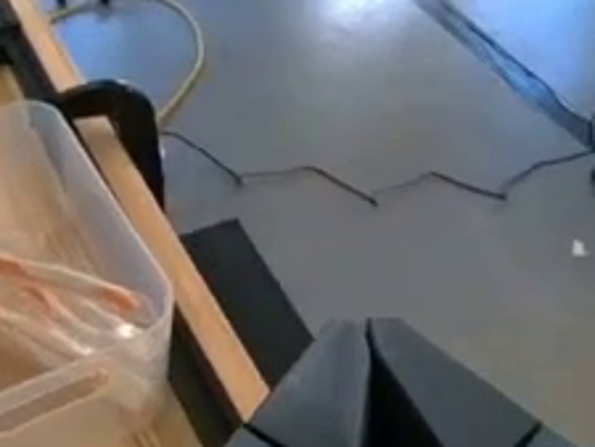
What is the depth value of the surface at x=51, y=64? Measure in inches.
25.3 in.

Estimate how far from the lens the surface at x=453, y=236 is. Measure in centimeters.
179.8 cm.

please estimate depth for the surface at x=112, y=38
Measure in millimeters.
2313 mm.

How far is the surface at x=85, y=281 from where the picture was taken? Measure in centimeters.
42.1 cm.

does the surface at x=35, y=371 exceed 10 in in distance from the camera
Yep.

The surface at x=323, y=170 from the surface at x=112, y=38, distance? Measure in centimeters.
77.9 cm.

